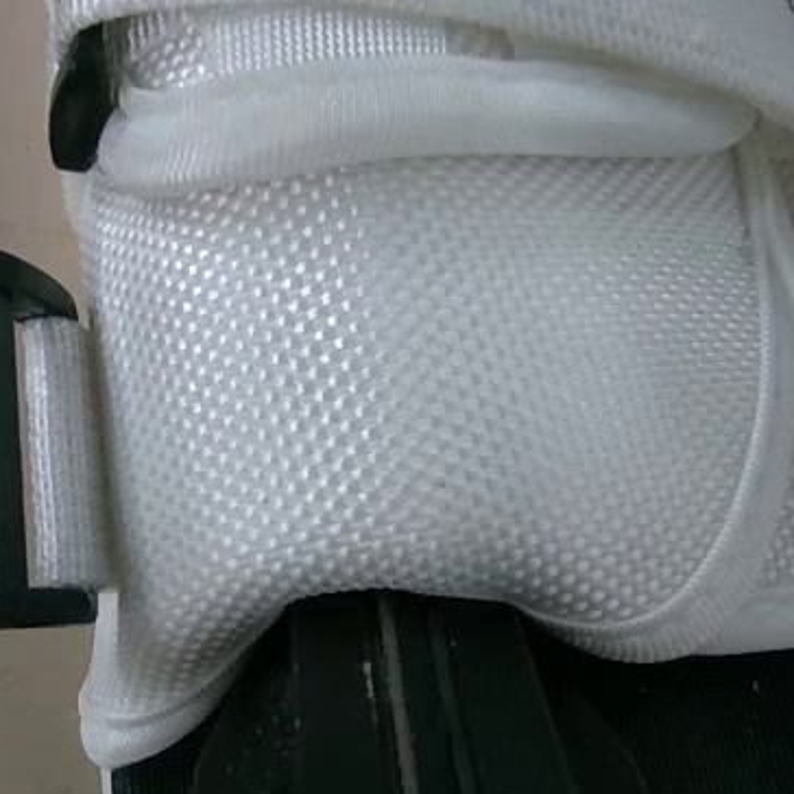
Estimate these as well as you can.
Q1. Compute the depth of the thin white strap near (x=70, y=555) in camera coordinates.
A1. 7.2 cm.

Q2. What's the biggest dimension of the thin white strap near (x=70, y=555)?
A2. 2.4 cm.

